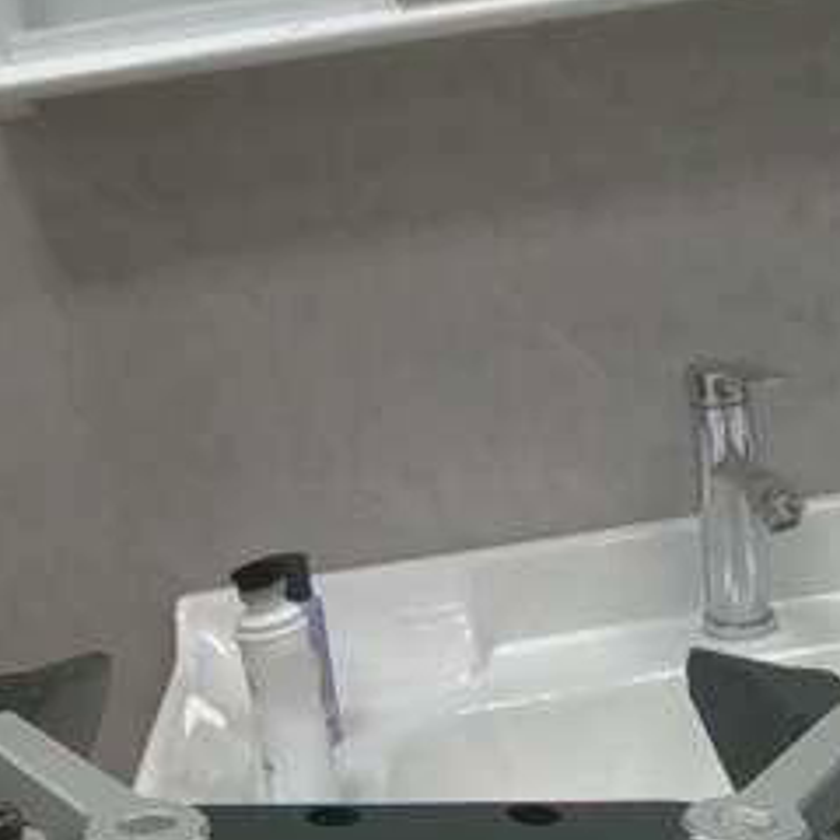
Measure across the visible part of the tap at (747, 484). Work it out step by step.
Physical size ~ 19.2 cm
Opposite edges: (740, 366), (758, 635)
Apparent size = sqrt((758 - 740)**2 + (635 - 366)**2) = 270 px
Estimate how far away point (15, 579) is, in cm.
103.1
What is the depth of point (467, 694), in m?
0.939
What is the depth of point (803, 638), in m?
0.937
